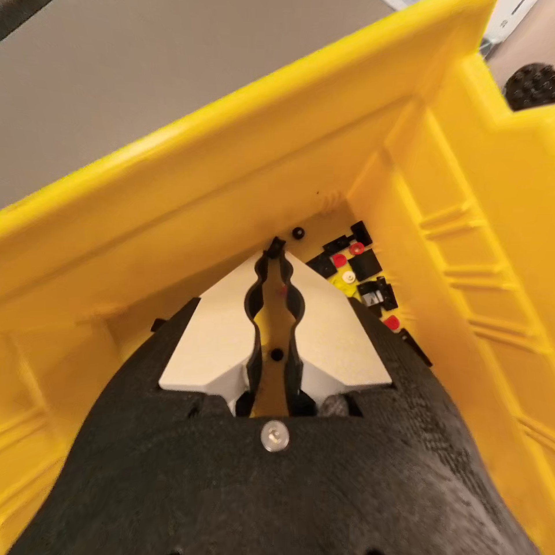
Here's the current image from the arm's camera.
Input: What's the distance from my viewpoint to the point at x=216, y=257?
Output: Looks like 14.5 cm.
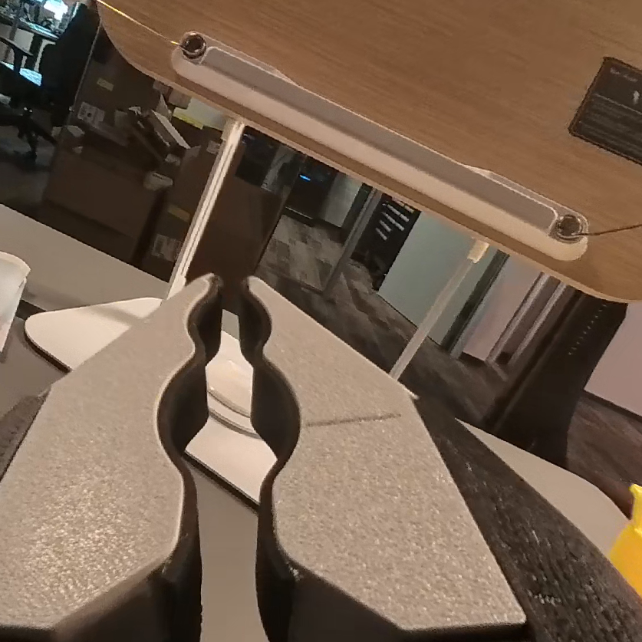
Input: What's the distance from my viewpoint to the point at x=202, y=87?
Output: Looks like 30.5 cm.
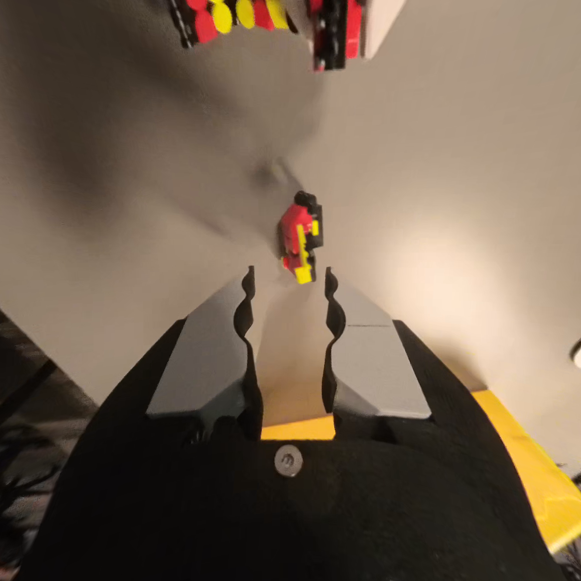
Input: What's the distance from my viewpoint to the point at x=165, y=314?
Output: Looks like 20.3 cm.
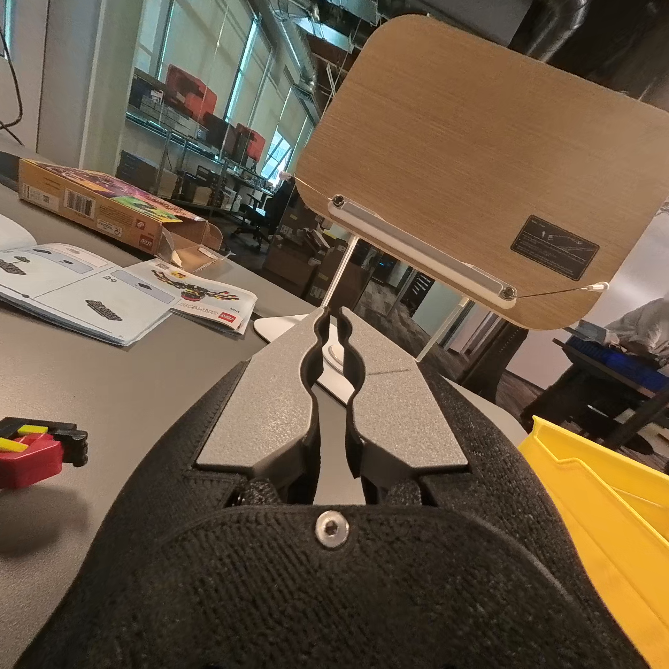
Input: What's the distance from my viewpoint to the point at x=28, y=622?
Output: Looks like 9.1 cm.
